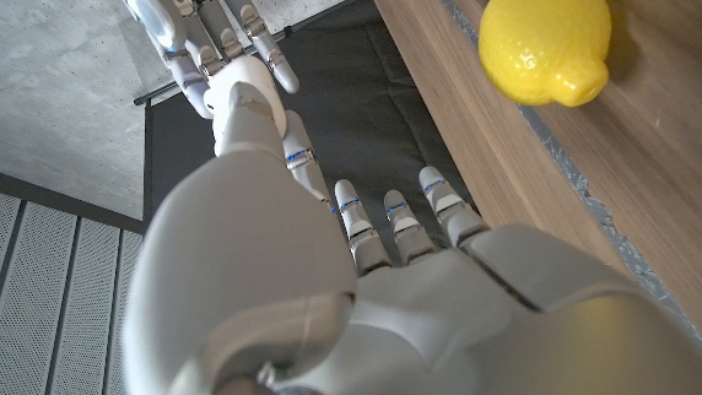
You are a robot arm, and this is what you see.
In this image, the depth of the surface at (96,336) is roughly 109.3 centimeters.
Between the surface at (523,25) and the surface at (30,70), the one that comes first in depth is the surface at (523,25).
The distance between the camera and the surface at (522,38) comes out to 14.7 centimeters.
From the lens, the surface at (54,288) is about 104.2 centimeters away.
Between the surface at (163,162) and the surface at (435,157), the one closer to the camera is the surface at (435,157).
